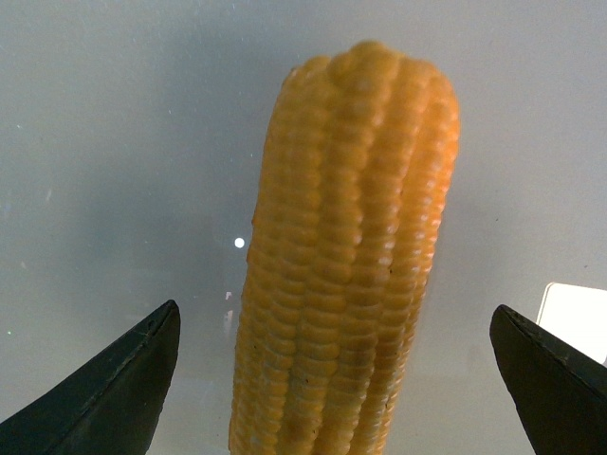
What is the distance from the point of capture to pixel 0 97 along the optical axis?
134 mm

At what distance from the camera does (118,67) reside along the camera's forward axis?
0.438 ft

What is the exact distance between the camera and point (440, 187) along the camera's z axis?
0.083 meters

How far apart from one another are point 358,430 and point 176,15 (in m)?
0.143

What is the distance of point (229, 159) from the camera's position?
13.9 centimetres

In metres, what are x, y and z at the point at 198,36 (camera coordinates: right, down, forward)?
(-0.037, -0.069, 0.132)

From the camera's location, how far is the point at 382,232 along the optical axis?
0.265 feet

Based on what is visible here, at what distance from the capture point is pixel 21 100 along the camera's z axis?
13.4cm

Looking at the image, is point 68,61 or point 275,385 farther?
point 68,61

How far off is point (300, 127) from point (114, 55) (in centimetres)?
9.2

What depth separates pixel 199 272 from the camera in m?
0.145

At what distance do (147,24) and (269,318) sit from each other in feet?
0.370

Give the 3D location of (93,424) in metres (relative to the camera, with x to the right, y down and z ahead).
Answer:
(-0.037, 0.034, 0.065)

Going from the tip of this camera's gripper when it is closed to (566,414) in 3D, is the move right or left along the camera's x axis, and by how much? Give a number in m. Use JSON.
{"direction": "right", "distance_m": 0.045}

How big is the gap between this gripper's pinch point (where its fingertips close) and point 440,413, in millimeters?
90

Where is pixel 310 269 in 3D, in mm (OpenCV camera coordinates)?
(2, 8, 84)

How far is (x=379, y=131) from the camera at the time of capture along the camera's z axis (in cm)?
7.8

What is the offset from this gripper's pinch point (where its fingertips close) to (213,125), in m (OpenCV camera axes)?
(-0.040, -0.061, 0.036)

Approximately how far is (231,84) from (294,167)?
0.067m

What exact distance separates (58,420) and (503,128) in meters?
0.157

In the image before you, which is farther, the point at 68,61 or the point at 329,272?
the point at 68,61

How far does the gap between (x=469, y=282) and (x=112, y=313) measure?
141 mm

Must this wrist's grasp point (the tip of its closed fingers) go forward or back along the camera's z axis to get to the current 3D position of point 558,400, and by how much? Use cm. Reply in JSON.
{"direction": "back", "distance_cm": 2.3}

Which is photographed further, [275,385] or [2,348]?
[2,348]

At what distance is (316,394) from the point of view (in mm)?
90
